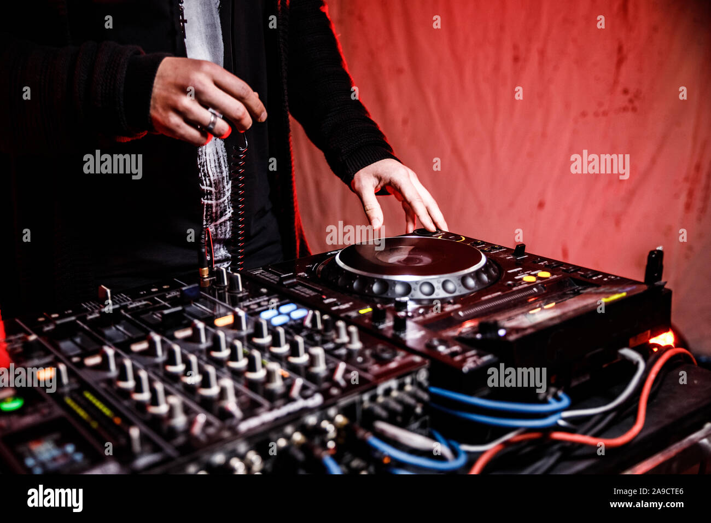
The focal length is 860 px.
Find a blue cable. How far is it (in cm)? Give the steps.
Location: (505, 404)
Edge pixels: (429, 391), (567, 407)
Span in the image = √((567 − 429)² + (407 − 391)²) = 139 px
Real span ≈ 13.9 cm
Depth = focal length × real span ÷ span in the image = 860 × 13.9 ÷ 139 = 86.0 cm
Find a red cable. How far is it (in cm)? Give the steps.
Location: (590, 438)
Edge pixels: (469, 472), (695, 364)
Span in the image = √((695 − 469)² + (472 − 364)²) = 250 px
Real span ≈ 25.6 cm
Depth = focal length × real span ÷ span in the image = 860 × 25.6 ÷ 250 = 88.1 cm
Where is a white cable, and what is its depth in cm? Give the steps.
Location: (621, 396)
Edge pixels: (566, 418), (644, 360)
Span in the image = √((644 − 566)² + (418 − 360)²) = 97 px
Real span ≈ 10.6 cm
Depth = focal length × real span ÷ span in the image = 860 × 10.6 ÷ 97 = 94.0 cm
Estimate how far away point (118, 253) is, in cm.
126.4
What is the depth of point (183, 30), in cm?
124.7
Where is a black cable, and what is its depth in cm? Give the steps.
Location: (598, 424)
Edge pixels: (521, 472), (669, 370)
Span in the image = √((669 − 521)² + (472 − 370)²) = 180 px
Real span ≈ 19.0 cm
Depth = focal length × real span ÷ span in the image = 860 × 19.0 ÷ 180 = 90.8 cm
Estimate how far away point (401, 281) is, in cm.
104.9
